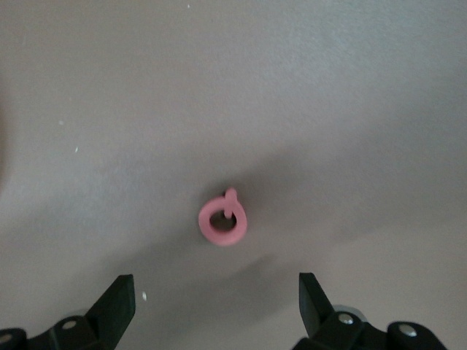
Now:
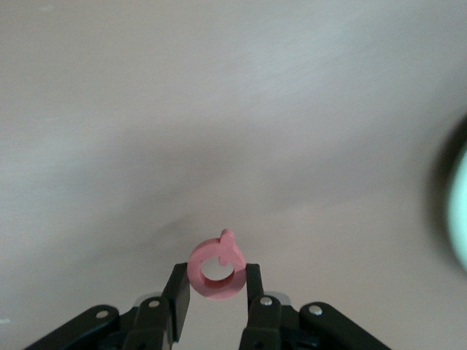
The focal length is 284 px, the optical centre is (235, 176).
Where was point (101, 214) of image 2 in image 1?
[260, 132]
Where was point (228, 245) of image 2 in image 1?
moved
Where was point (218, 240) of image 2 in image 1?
moved
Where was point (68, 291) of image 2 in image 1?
[221, 248]
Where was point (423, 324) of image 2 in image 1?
out of view
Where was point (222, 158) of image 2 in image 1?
[424, 23]
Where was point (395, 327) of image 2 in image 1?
out of view
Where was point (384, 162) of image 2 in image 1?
out of view
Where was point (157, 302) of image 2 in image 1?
on the gripper
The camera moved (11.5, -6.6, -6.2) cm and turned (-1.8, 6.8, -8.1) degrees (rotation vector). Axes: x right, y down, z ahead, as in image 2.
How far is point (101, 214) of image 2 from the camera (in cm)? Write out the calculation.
In image 1: (260, 132)
Lens distortion: small
Corrected for the turn = (260, 132) rotated by (1.8, -6.8, 8.1) degrees = (233, 125)
Shift in x = 233 − 101 = 132 px
Pixels from centre = 233 − 235 = -2 px
Depth = (focal length × move right − pixels from centre × move ahead) ÷ shift = (284 × 11.5 − (-2) × (-6.2)) ÷ 132 = (3266 − 12.4) ÷ 132 = 3253.6 ÷ 132 = 24.6 cm
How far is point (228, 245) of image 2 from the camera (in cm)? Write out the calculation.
In image 1: it moved, so can't triangulate
Estimated depth ≈ 14.7 cm
